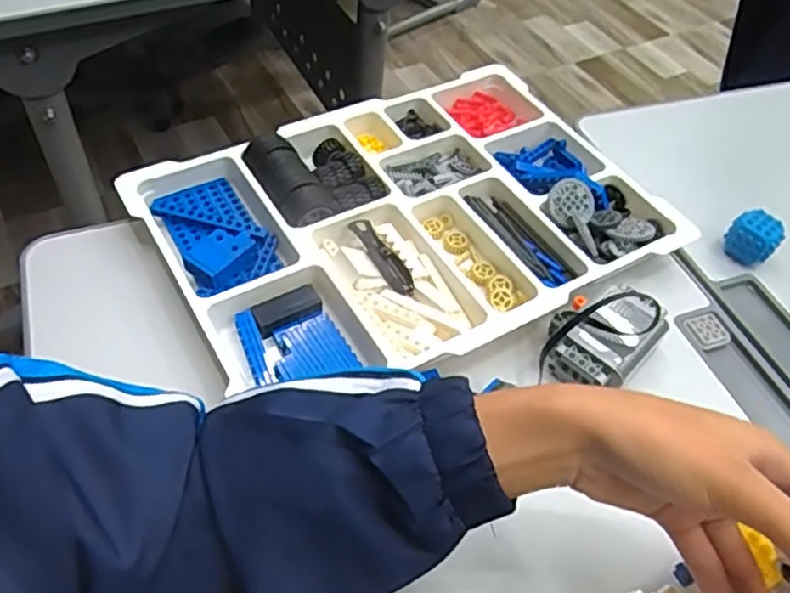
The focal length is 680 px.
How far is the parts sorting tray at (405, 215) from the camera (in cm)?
54.4
